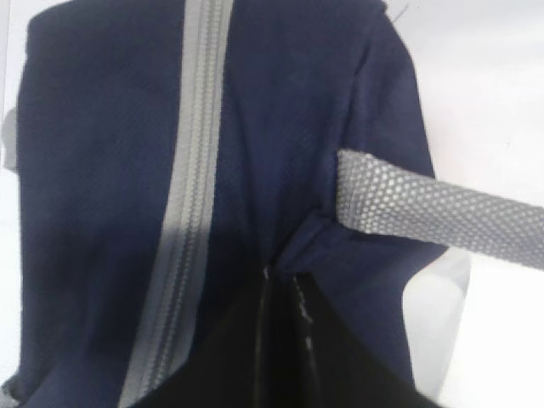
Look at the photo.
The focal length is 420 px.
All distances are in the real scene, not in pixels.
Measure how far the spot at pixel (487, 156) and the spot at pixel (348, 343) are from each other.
23.4 centimetres
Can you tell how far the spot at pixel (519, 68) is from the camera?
26.7 centimetres
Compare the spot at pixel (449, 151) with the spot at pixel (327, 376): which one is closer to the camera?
the spot at pixel (327, 376)
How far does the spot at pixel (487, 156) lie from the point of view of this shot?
27.2 centimetres
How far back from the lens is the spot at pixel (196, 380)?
6.8 centimetres
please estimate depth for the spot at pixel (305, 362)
7.5 centimetres
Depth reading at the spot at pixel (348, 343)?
8.0 centimetres
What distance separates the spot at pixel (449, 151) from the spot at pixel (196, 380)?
25.7 centimetres
